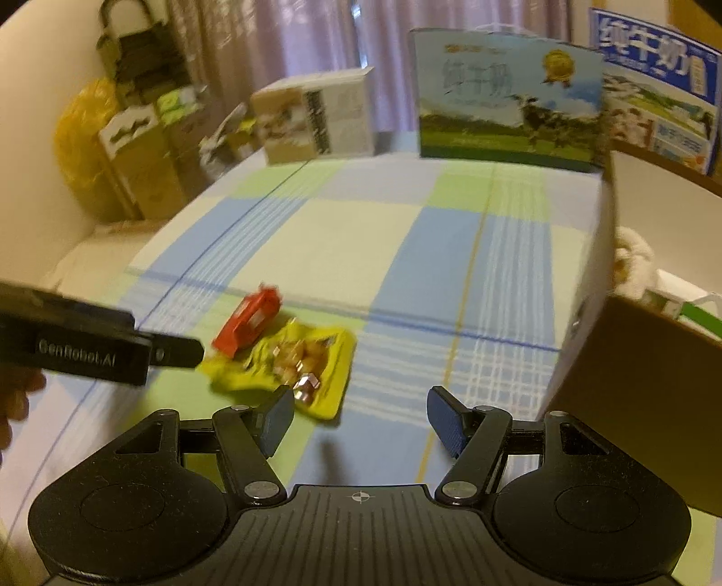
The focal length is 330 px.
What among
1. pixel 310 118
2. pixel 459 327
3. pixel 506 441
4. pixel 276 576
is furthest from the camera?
pixel 310 118

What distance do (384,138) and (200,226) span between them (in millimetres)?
352

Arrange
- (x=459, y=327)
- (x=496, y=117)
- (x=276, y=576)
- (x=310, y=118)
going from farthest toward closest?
(x=310, y=118) → (x=496, y=117) → (x=459, y=327) → (x=276, y=576)

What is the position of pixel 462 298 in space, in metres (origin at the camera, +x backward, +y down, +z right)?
(-0.262, -0.011, 0.082)

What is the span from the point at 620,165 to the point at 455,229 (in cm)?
18.7

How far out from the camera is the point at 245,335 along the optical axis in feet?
0.79

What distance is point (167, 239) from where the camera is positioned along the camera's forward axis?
405 millimetres

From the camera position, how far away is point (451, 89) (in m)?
0.38

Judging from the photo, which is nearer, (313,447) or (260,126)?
(313,447)

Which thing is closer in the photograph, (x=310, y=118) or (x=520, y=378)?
(x=520, y=378)

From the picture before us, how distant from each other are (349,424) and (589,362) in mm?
141

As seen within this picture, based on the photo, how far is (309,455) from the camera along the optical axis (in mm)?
187

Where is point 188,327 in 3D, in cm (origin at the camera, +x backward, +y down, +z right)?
(-28.0, 1.3, -15.6)

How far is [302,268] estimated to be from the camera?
31.5cm

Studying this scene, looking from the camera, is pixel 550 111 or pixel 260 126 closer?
pixel 550 111

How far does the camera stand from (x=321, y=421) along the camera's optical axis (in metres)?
0.20

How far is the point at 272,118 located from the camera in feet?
1.49

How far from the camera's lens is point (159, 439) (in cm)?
7.3

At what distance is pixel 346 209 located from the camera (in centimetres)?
38.1

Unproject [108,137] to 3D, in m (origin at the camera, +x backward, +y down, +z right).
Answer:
(-0.931, -0.700, -1.001)

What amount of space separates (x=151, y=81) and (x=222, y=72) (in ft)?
1.27

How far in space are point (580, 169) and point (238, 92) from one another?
161.8 centimetres

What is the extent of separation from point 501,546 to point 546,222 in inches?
14.25
